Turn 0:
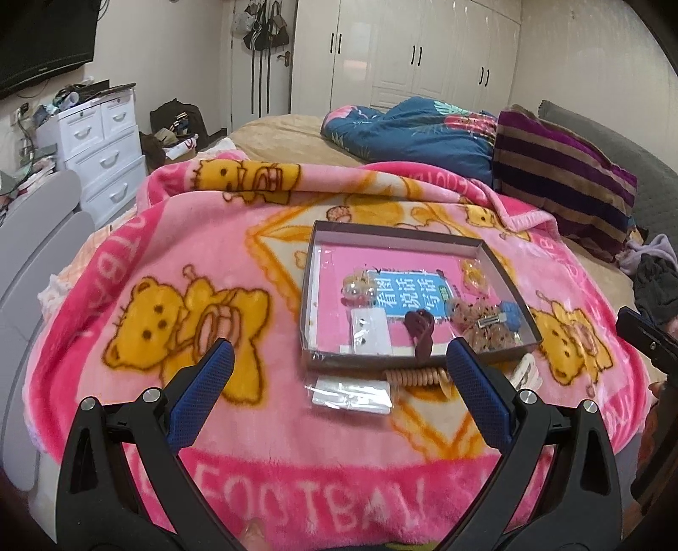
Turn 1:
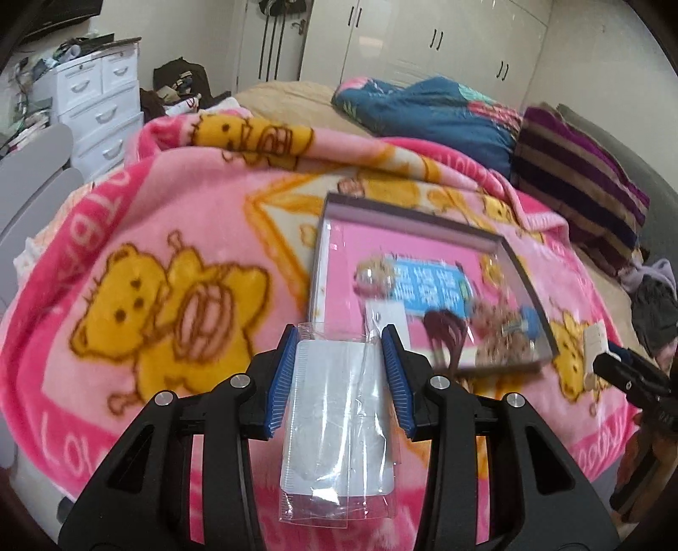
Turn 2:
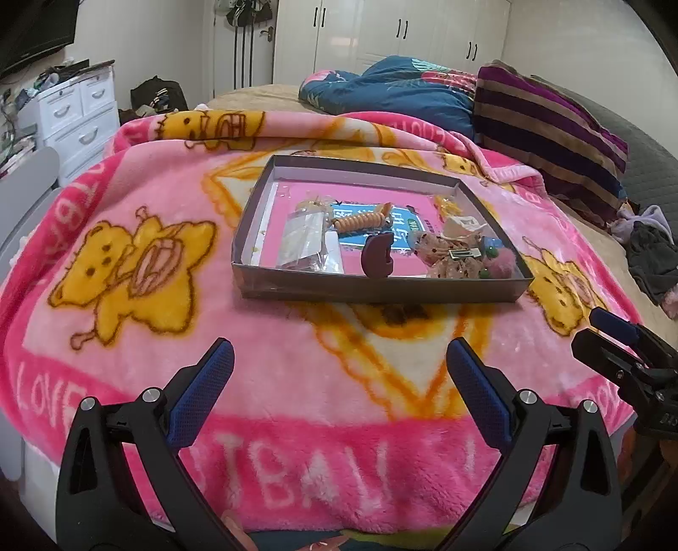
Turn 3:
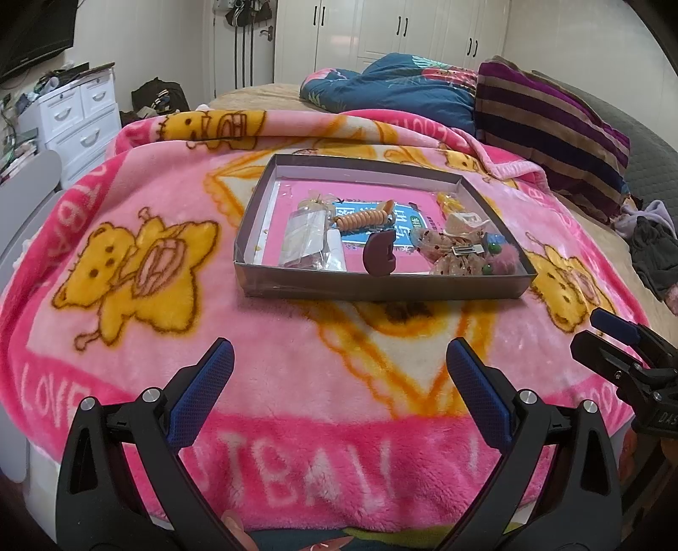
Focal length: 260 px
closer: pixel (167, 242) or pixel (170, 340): pixel (170, 340)
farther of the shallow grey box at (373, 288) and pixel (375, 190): pixel (375, 190)
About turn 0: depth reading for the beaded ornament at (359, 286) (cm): 31.5
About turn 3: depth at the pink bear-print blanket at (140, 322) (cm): 17.4
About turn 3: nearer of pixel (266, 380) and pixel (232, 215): pixel (266, 380)
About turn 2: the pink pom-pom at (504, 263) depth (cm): 22.7
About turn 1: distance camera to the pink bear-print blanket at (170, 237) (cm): 26.8
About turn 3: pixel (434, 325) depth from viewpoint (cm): 21.5
